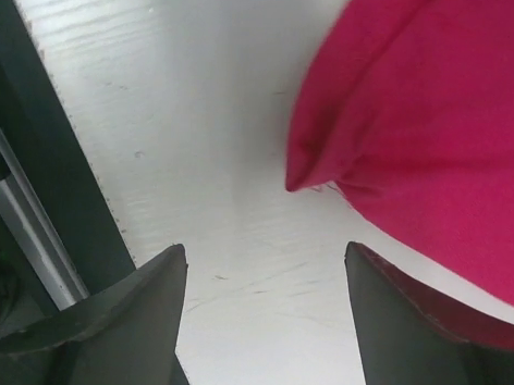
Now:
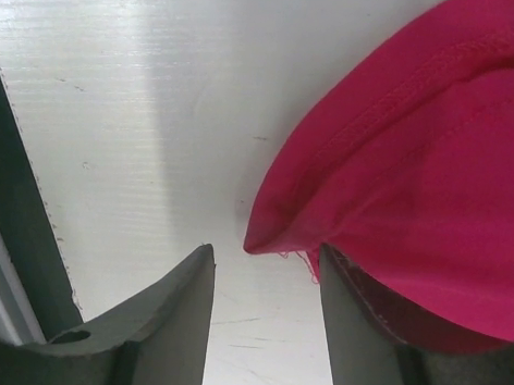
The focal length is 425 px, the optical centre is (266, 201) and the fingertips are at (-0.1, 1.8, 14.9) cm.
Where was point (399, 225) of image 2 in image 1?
[406, 134]
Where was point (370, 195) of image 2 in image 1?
[377, 113]
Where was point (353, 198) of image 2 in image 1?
[364, 120]
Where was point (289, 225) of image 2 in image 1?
[318, 159]
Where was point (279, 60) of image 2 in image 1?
[281, 23]
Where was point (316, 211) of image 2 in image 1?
[337, 139]
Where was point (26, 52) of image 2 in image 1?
[77, 67]
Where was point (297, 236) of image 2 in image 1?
[325, 165]
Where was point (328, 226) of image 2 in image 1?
[349, 152]
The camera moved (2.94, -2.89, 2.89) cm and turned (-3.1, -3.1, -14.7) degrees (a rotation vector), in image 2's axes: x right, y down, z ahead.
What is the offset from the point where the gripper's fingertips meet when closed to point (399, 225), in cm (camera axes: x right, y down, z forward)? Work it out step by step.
Same point in image 1: (406, 134)
Lens distortion: small
Without the rotation = (406, 134) rotated by (3.1, 3.1, 14.7) degrees = (449, 151)
Parallax in y = 151 - 225 = -74 px
Pixels from centre = 151 - 201 = -50 px
Depth = (focal length * move down - pixels from centre * move ahead) / parallax = (425 * (-2.89) - (-50) * 2.89) / (-74) = (-1228.25 - (-144.5)) / (-74) = -1083.75 / (-74) = 14.6 cm
Right of the camera = (x - centre x) * depth / focal length = (399 - 266) * 14.6 / 425 = 4.6 cm
Down from the camera = (y - centre y) * depth / focal length = (225 - 201) * 14.6 / 425 = 0.8 cm
From the fingertips = (right, down, depth) - fingertips = (4.6, 0.8, 14.6) - (-0.1, 1.8, 14.9) = (4.7, -1.0, -0.3) cm
Is that point where the fingertips would close? maybe
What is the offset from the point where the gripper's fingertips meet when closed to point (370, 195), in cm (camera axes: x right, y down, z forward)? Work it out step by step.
Same point in image 1: (377, 113)
Lens distortion: small
Without the rotation = (377, 113) rotated by (3.1, 3.1, 14.7) degrees = (425, 122)
Parallax in y = 122 - 195 = -73 px
Pixels from centre = 122 - 201 = -79 px
Depth = (focal length * move down - pixels from centre * move ahead) / parallax = (425 * (-2.89) - (-79) * 2.89) / (-73) = (-1228.25 - (-228.31)) / (-73) = -999.94 / (-73) = 13.7 cm
Right of the camera = (x - centre x) * depth / focal length = (370 - 266) * 13.7 / 425 = 3.4 cm
Down from the camera = (y - centre y) * depth / focal length = (195 - 201) * 13.7 / 425 = -0.2 cm
From the fingertips = (right, down, depth) - fingertips = (3.4, -0.2, 13.7) - (-0.1, 1.8, 14.9) = (3.5, -2.0, -1.2) cm
Is that point where the fingertips would close? no
